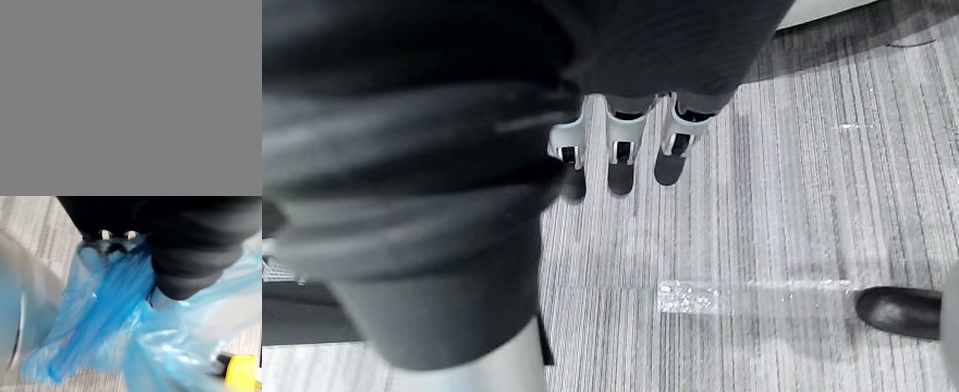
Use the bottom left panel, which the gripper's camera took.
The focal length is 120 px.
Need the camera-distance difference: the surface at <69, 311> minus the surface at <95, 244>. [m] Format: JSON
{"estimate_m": 0.021}
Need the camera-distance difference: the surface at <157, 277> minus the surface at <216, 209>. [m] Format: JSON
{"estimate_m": 0.031}
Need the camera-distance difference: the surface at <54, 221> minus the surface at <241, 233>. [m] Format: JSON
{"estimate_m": 0.423}
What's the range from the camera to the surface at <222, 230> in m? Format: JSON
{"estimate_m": 0.042}
